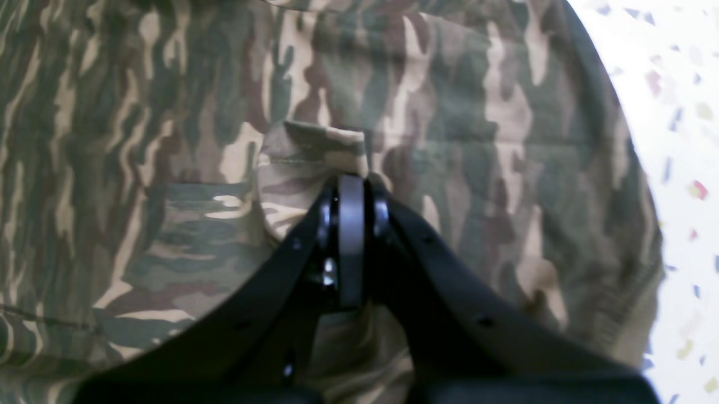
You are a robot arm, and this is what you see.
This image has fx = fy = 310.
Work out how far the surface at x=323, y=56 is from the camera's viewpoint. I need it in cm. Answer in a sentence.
The surface at x=323, y=56 appears at a camera distance of 19 centimeters.

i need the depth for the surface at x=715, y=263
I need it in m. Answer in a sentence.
In camera coordinates, the surface at x=715, y=263 has a depth of 0.16 meters.

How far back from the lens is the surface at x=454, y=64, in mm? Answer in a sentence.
The depth of the surface at x=454, y=64 is 177 millimeters.

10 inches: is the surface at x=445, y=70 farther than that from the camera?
no

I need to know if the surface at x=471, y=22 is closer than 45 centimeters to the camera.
yes

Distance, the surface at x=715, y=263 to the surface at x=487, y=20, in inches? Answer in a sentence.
The distance of the surface at x=715, y=263 from the surface at x=487, y=20 is about 7 inches.

